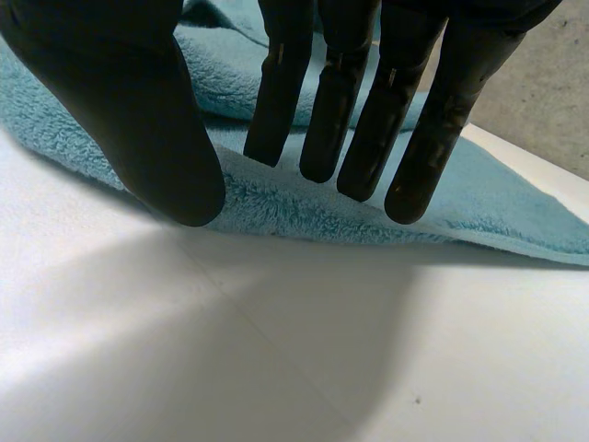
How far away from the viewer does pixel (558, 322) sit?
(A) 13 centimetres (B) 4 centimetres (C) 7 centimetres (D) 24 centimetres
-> D
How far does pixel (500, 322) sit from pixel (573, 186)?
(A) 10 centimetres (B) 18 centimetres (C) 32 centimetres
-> C
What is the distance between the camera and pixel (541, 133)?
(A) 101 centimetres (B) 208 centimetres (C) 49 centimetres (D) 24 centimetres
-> C
